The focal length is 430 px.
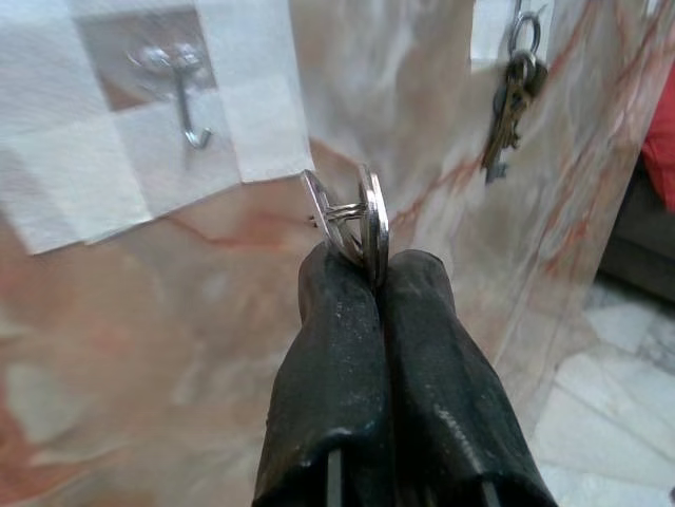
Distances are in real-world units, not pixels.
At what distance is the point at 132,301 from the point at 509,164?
239mm

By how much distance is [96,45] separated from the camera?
10.4 centimetres

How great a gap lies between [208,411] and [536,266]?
34.8cm

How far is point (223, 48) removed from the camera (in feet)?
0.407

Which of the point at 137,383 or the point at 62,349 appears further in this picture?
the point at 137,383

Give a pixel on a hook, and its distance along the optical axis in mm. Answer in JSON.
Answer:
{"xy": [185, 111], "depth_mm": 123}

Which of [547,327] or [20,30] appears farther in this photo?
[547,327]

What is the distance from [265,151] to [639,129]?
0.521 m

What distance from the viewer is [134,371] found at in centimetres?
14.6

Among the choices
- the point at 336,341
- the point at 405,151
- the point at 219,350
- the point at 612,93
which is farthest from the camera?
the point at 612,93

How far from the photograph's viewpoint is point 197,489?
0.194 meters

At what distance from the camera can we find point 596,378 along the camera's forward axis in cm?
106.5

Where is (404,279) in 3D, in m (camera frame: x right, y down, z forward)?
(0.013, 0.005, 0.082)

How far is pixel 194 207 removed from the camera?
137 mm

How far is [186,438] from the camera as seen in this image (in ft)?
0.576

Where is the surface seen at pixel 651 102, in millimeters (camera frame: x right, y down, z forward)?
(355, -170, 477)

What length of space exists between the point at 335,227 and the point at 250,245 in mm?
78

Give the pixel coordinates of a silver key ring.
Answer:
(359, 211)

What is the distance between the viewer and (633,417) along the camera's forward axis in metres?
0.981
